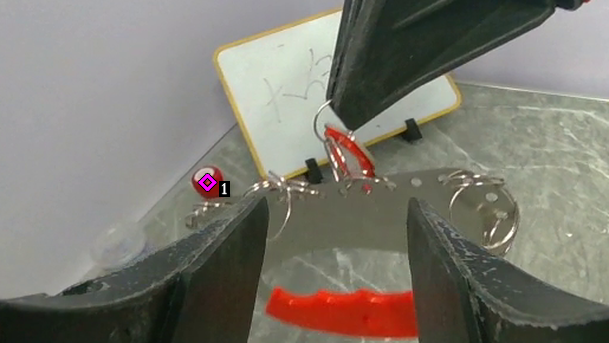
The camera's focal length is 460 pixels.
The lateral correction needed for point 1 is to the left.
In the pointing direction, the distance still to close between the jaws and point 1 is 237 millimeters.
